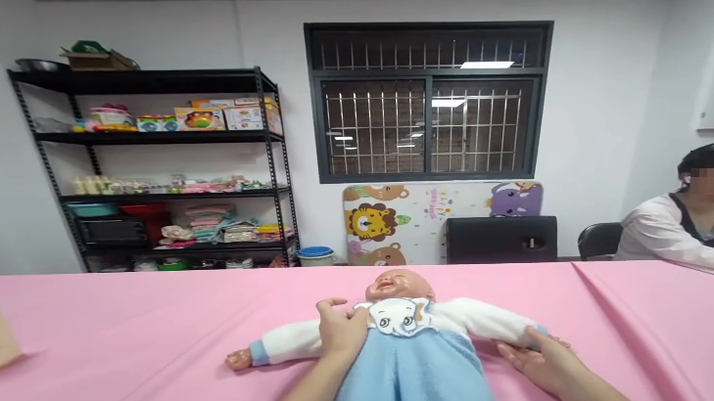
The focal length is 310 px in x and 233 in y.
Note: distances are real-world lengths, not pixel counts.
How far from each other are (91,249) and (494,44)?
3741mm

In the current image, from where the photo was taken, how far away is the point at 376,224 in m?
2.34

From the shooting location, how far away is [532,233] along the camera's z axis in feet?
7.57

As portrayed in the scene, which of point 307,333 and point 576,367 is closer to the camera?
point 576,367

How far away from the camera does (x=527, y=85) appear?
95.51 inches

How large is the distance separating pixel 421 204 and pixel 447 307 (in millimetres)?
2037

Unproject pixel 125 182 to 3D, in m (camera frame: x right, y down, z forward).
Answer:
(-1.701, -0.161, 2.538)

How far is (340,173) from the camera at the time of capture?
8.440ft

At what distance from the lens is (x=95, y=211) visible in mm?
2580

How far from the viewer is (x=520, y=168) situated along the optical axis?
8.056ft

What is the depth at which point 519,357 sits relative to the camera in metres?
0.37

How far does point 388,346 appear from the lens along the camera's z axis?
0.34 m

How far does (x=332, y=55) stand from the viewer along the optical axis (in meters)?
2.43

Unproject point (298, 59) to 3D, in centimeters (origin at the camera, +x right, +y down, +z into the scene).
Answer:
(-37.9, -122.9, 234.8)

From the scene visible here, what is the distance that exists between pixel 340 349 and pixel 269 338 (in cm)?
15.9

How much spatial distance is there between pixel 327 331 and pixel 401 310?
4.39 inches

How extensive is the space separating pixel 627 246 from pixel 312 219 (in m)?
1.97

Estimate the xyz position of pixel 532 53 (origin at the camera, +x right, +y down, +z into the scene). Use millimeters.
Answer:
(1290, -1415, 2419)

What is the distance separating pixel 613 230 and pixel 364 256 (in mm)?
1621
